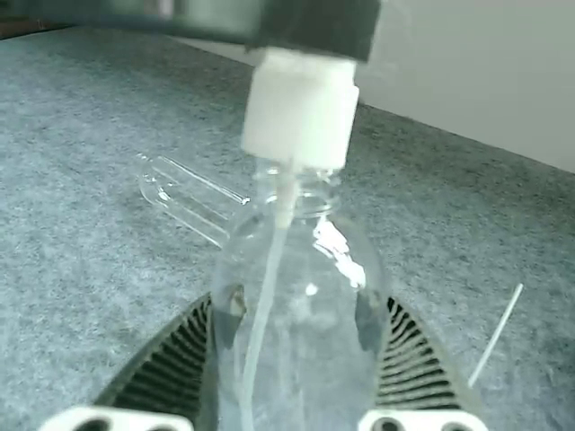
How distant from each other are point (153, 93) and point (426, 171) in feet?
1.007

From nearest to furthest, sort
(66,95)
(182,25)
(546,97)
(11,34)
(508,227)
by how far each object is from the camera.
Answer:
(182,25)
(508,227)
(546,97)
(66,95)
(11,34)

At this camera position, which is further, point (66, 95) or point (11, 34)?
point (11, 34)

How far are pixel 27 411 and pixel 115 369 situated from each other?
0.040m

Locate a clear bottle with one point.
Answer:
(305,360)

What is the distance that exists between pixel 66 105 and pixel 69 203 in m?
0.172

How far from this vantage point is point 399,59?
1.423 ft

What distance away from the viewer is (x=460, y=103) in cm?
41.9

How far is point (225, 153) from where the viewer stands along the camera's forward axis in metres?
0.368

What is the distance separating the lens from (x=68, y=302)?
0.761ft

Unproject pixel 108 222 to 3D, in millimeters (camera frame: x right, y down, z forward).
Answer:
(-133, 4, 287)

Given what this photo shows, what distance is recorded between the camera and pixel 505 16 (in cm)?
36.1

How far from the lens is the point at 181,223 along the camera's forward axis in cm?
29.1

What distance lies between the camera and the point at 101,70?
49.4 centimetres

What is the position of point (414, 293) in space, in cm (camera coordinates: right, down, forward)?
(7.4, 4.9, 25.7)

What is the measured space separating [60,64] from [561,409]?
0.593 m

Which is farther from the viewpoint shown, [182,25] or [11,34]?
[11,34]

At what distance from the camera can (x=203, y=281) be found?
0.251 meters
